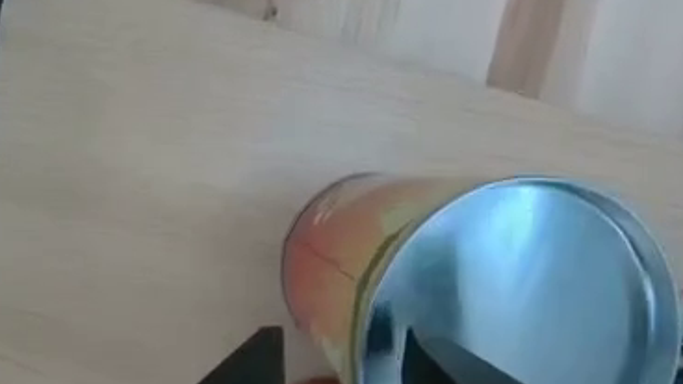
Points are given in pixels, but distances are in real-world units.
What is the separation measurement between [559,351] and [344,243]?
5.1cm

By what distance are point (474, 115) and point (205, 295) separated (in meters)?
0.109

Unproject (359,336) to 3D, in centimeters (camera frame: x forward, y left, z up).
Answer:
(11.2, -0.3, -2.7)

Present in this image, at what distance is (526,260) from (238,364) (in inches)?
2.47

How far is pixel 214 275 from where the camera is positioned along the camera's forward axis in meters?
0.192

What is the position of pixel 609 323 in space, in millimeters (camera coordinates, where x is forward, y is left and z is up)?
(123, -53, -27)

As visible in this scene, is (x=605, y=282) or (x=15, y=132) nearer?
(x=605, y=282)

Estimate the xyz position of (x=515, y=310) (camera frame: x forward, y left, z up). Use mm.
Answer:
(119, -34, -23)

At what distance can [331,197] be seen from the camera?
0.181m

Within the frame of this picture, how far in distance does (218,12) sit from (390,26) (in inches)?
3.44

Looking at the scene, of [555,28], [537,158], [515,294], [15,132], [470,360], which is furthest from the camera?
[555,28]

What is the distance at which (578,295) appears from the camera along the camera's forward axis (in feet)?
0.400

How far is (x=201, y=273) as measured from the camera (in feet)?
0.626

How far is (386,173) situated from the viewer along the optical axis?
204 millimetres

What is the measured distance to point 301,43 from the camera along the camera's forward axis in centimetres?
19.8

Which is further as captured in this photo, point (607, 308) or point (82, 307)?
point (82, 307)

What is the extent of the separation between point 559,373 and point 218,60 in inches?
5.24

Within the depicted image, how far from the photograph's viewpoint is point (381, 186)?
160mm

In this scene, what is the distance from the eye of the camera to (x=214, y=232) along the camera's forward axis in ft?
0.629

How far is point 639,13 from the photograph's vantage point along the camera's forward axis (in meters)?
0.287

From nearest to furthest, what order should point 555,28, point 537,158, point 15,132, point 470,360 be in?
point 470,360
point 15,132
point 537,158
point 555,28

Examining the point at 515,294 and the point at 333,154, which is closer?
the point at 515,294

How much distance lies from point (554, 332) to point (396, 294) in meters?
0.034
